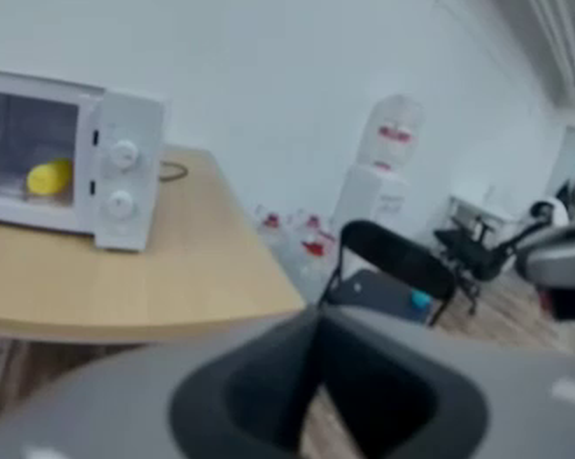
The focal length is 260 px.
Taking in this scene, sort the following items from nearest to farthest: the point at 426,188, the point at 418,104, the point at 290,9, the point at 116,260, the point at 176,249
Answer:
the point at 116,260 < the point at 176,249 < the point at 290,9 < the point at 418,104 < the point at 426,188

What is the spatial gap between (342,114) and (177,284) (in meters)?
1.32

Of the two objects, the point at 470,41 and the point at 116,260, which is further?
the point at 470,41

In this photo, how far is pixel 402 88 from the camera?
146.9cm

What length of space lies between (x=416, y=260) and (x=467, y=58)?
199.0 centimetres

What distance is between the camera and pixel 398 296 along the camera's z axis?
1.13 metres

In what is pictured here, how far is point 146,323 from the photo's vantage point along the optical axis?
0.32m

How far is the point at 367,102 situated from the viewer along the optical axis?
1.41 meters

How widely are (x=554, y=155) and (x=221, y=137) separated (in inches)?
232.57

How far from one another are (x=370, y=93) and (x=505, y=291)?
9.893ft

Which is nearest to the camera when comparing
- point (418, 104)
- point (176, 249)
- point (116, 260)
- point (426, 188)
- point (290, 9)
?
point (116, 260)

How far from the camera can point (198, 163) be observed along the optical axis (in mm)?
973

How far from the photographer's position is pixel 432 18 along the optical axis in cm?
128.9

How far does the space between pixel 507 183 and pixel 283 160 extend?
11.022 feet

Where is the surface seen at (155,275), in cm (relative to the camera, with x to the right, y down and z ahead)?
(-20.3, 7.6, 39.7)

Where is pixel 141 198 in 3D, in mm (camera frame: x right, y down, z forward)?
(-220, -40, 374)

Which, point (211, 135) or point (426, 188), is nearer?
point (211, 135)

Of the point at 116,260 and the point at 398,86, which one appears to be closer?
the point at 116,260

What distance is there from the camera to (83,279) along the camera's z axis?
0.34m

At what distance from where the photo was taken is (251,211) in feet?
4.73

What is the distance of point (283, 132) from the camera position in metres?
1.29

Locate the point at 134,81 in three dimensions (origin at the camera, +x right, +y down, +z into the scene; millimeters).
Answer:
(-643, -573, 901)

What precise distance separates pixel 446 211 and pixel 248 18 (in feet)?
7.88
